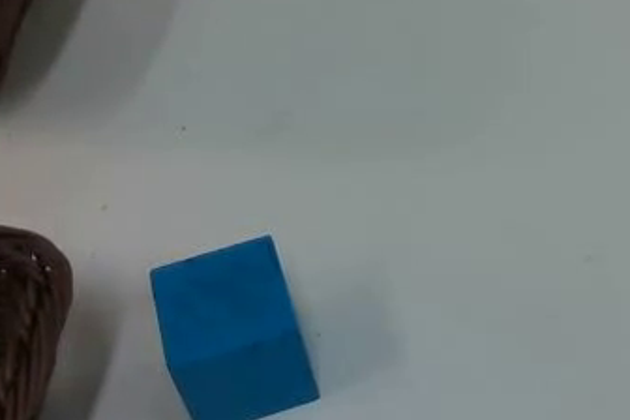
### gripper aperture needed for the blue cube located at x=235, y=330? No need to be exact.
2 in or so.

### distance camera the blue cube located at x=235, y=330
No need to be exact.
16 in, roughly.

